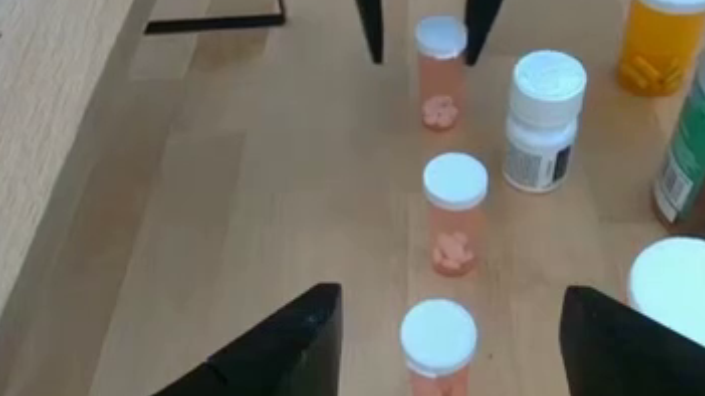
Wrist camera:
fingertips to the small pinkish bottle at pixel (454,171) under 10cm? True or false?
false
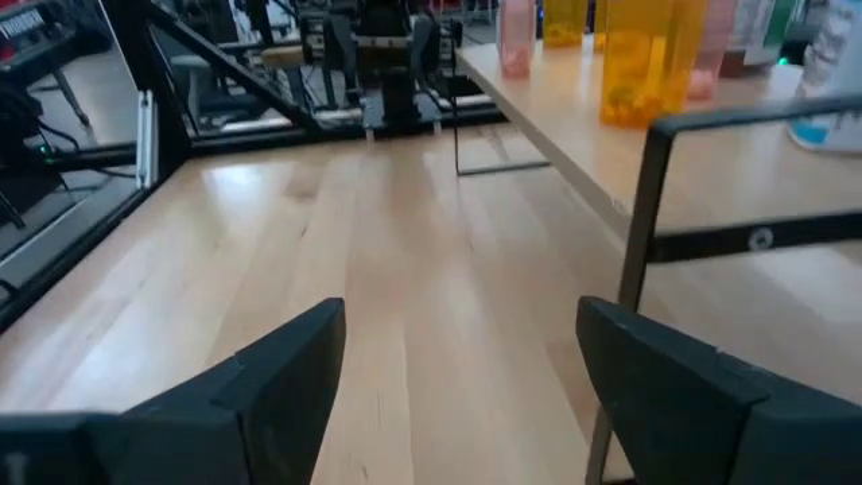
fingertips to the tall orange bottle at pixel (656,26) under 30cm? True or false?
true
